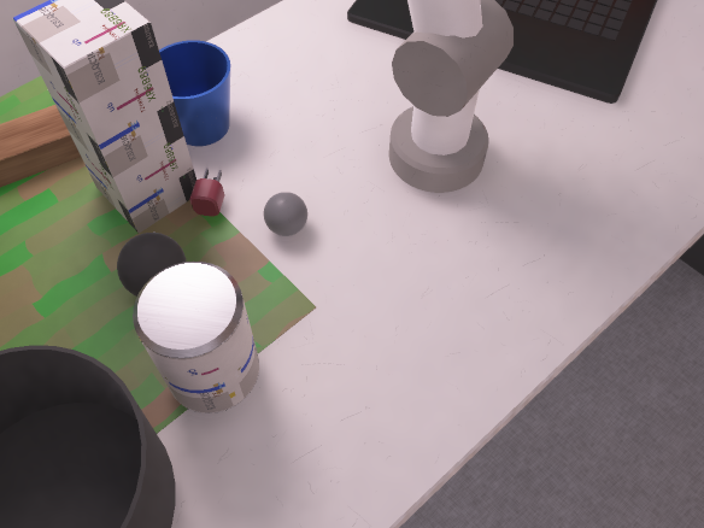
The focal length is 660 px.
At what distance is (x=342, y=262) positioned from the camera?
593mm

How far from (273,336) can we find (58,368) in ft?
0.547

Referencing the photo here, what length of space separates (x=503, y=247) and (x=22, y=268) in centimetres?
43.1

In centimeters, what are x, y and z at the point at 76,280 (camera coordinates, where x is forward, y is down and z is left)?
(58.0, 1.4, 24.3)

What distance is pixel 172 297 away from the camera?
1.461ft

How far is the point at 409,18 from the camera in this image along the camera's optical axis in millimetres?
757

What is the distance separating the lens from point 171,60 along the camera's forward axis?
64.4cm

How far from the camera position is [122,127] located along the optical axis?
1.679ft

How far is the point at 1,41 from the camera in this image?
0.949 meters

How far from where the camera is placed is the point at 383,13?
761mm

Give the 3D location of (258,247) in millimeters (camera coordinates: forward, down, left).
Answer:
(601, -15, 85)

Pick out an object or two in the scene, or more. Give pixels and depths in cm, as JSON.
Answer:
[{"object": "pot", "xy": [7, 473], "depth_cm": 48.6}, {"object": "box", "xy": [112, 99], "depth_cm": 48.8}, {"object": "charger", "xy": [207, 195], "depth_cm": 59.5}]

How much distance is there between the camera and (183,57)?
0.648 metres
